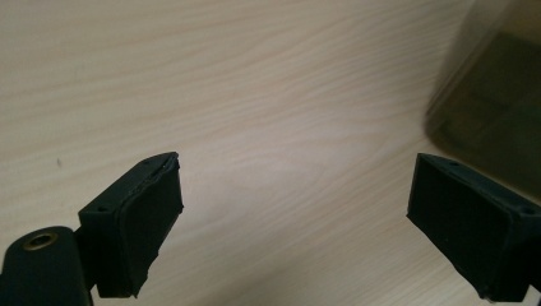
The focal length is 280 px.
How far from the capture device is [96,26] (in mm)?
241

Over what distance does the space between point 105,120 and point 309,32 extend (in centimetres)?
19.0

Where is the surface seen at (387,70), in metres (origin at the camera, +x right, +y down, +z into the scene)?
(0.102, -0.073, 0.242)

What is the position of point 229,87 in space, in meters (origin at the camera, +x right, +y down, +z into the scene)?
(-0.032, -0.051, 0.215)

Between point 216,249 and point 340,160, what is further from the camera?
point 340,160

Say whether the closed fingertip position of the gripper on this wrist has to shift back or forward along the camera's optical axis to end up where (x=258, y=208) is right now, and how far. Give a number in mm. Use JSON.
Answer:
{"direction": "forward", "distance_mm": 54}

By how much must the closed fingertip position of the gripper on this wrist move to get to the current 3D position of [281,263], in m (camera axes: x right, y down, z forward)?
(-0.004, 0.053, 0.039)

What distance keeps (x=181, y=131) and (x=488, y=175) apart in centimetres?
22.0

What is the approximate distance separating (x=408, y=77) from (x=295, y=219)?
0.550ft

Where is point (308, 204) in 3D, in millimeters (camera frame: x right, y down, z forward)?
(23, 32, 171)

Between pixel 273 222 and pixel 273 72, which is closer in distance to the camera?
pixel 273 222

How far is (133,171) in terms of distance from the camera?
0.081 meters

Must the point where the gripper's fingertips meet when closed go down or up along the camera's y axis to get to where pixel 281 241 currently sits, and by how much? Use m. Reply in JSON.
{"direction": "down", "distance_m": 0.043}

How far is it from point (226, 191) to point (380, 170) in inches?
4.12

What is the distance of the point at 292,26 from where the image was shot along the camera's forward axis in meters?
0.265

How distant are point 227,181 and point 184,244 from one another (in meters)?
0.044

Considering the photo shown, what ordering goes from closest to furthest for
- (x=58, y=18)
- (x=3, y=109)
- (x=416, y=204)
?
1. (x=416, y=204)
2. (x=3, y=109)
3. (x=58, y=18)

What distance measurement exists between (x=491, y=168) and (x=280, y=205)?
0.516 ft

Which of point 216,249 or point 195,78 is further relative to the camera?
point 195,78

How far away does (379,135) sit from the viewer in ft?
0.669

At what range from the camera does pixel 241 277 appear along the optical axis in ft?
0.481

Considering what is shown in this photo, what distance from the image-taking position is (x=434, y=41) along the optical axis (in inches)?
10.73

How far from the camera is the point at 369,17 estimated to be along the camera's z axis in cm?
28.5

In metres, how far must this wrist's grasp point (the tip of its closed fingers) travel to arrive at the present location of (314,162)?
0.076

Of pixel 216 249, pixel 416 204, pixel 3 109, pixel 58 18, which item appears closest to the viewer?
pixel 416 204

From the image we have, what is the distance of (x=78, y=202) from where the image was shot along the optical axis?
160 mm

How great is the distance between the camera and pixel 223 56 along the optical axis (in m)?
0.233
